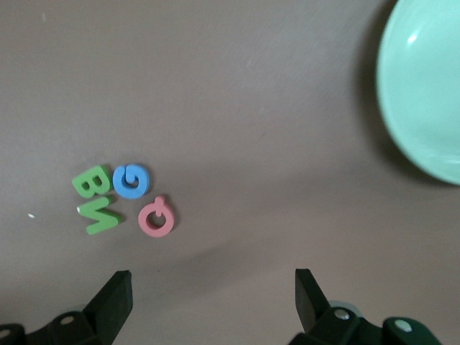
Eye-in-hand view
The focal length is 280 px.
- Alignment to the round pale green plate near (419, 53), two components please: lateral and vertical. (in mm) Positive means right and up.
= [172, 153]
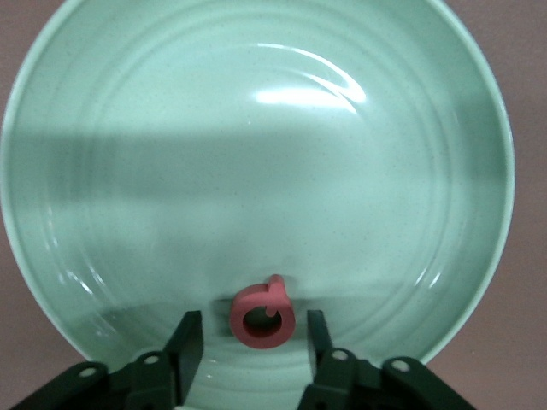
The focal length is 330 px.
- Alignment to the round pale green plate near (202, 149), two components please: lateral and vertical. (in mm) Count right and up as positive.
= [-21, 86]
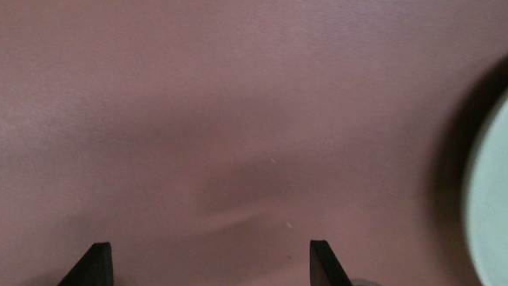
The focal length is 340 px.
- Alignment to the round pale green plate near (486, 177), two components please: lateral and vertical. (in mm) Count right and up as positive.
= [159, 25]
